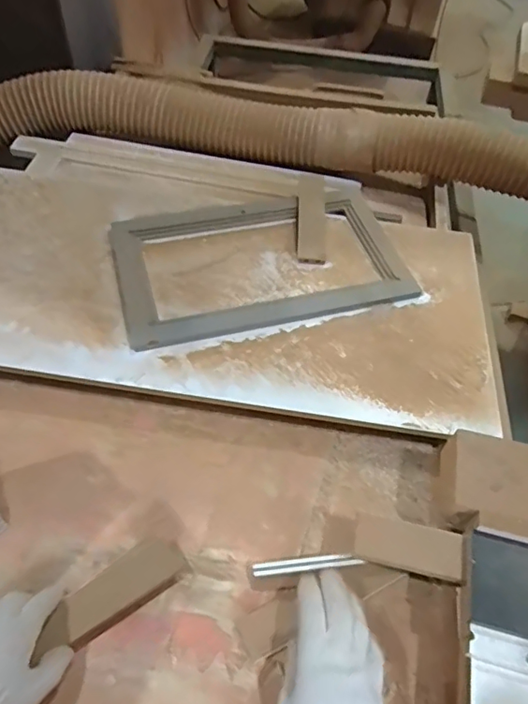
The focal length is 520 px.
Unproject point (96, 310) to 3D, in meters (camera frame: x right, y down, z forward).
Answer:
(-0.234, -0.058, 0.730)

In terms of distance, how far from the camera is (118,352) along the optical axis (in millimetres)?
692

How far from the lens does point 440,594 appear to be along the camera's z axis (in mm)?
587

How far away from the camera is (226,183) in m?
0.95

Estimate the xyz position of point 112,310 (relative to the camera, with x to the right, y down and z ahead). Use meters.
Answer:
(-0.213, -0.059, 0.734)

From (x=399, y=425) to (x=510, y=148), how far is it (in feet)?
1.83

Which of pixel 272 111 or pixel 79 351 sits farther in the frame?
pixel 272 111

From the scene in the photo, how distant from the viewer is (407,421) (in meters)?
0.65

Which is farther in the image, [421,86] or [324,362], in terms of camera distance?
[421,86]

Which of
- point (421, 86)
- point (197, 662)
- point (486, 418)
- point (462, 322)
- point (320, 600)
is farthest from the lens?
point (421, 86)

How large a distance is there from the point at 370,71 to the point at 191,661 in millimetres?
1617

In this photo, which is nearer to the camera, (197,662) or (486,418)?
(197,662)

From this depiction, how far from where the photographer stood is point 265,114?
1.02 meters

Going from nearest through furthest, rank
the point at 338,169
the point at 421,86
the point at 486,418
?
the point at 486,418 < the point at 338,169 < the point at 421,86

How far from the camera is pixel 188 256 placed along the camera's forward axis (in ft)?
2.65

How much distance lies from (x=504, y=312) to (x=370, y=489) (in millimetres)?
1508

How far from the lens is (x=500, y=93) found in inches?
42.34

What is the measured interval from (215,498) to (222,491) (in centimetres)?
1.3

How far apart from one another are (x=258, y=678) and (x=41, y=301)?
0.55 meters

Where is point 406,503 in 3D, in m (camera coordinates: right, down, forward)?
(0.178, 0.188, 0.649)

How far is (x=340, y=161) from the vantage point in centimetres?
100.2

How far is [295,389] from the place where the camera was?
673 millimetres

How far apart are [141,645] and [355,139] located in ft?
2.88
